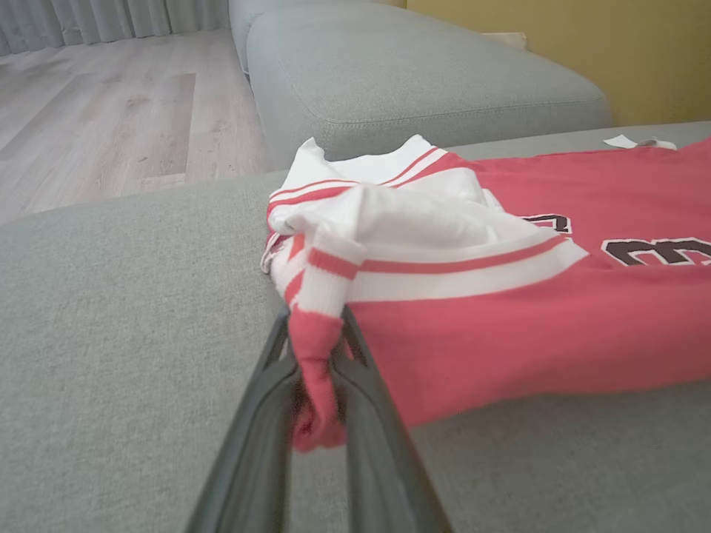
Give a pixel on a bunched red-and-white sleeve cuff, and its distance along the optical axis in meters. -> (x=314, y=296), 0.08 m
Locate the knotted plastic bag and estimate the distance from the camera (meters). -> No knotted plastic bag in view.
